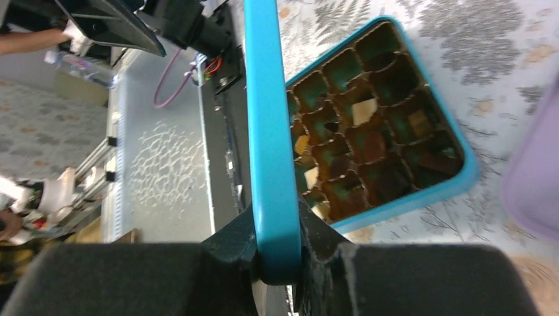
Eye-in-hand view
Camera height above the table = 30.3 cm
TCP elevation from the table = 18.7 cm
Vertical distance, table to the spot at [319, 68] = 4.9 cm
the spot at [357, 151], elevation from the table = 3.5 cm
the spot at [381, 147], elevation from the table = 2.6 cm
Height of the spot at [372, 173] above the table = 3.1 cm
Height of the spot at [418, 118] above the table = 2.4 cm
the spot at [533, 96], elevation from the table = 0.0 cm
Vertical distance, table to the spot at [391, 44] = 3.6 cm
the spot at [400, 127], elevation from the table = 2.6 cm
